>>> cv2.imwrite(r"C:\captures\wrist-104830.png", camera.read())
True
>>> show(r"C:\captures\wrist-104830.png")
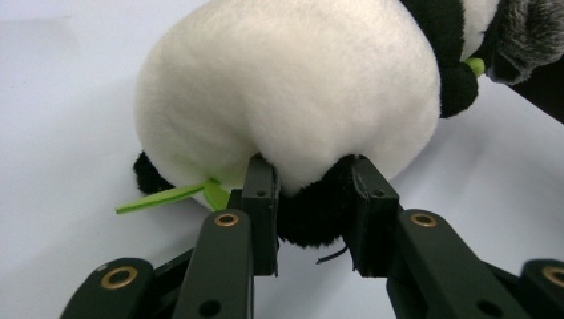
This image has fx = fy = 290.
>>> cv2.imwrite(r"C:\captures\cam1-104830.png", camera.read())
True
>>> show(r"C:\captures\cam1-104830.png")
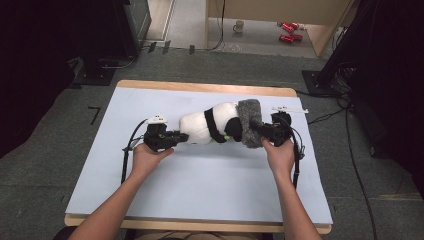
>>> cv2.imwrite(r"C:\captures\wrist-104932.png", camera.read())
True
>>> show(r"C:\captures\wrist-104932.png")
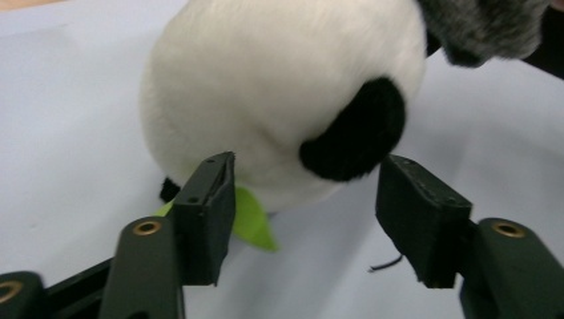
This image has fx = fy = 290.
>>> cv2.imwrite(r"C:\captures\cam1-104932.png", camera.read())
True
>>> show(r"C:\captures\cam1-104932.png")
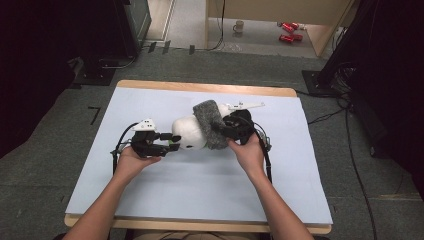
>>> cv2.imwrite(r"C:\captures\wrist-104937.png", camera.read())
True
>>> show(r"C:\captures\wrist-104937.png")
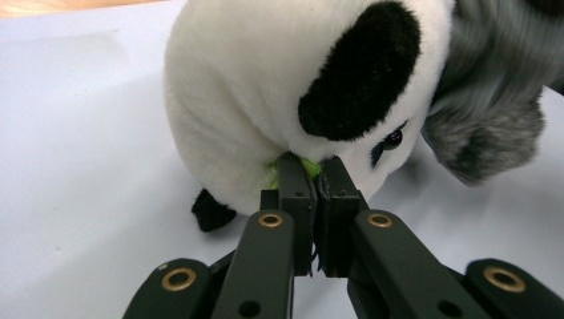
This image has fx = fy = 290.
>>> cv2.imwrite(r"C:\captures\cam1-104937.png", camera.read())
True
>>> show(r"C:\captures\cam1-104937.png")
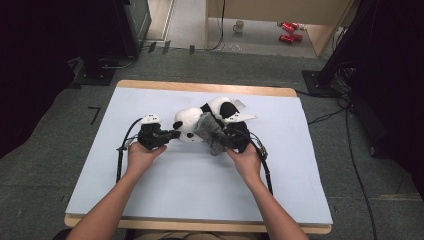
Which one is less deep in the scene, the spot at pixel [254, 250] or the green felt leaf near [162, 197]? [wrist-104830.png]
the spot at pixel [254, 250]
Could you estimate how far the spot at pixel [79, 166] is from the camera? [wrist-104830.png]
15.5 centimeters
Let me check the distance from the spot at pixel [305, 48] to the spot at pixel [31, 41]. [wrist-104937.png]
21.7 centimeters
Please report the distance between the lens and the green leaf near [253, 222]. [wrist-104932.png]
13.6 centimeters
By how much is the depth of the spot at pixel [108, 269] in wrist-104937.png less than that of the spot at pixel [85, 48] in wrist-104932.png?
9.7 centimeters
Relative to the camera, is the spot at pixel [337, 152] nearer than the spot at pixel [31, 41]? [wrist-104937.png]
yes
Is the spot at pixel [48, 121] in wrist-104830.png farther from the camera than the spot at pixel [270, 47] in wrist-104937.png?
yes
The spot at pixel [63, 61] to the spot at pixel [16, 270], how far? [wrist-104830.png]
13.7 centimeters
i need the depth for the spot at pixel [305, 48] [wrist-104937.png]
10.0 centimeters
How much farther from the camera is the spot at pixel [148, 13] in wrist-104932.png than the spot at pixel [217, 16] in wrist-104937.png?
17.6 centimeters
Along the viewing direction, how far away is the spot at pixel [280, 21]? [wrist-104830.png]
9.9 centimeters
